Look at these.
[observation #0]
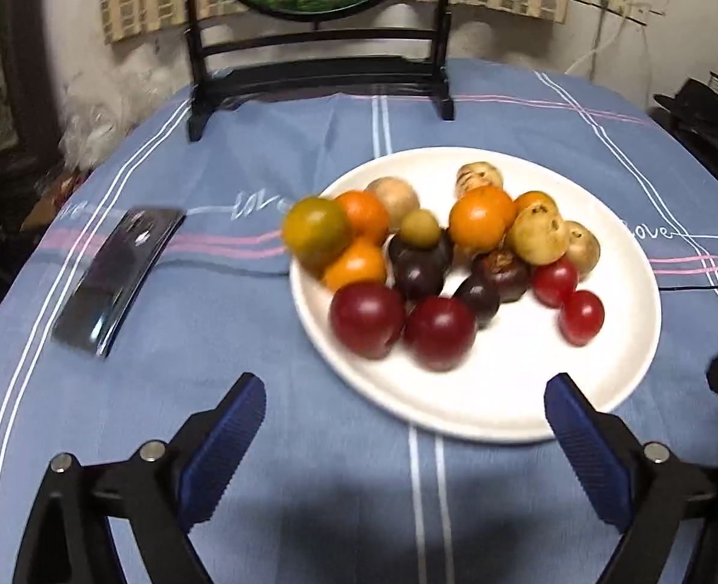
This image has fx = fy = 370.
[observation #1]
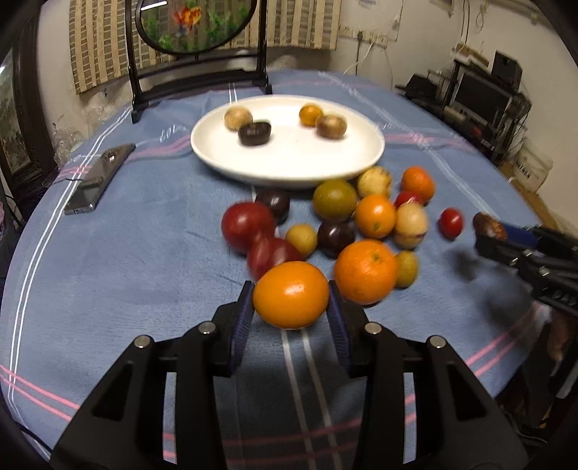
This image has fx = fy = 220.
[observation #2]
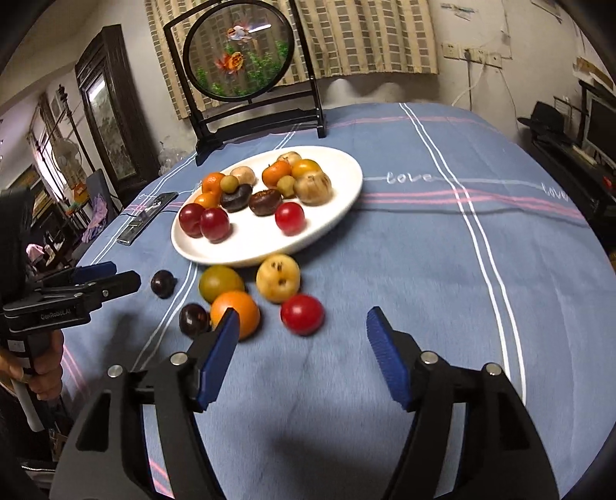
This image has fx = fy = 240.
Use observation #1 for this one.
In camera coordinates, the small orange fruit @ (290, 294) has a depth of 9.5 centimetres.
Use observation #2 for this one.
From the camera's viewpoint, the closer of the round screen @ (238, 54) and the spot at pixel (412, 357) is the spot at pixel (412, 357).
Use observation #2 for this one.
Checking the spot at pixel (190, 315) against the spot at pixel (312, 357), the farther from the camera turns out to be the spot at pixel (190, 315).
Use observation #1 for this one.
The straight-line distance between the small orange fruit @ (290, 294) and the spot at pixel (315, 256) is 8.5 centimetres.
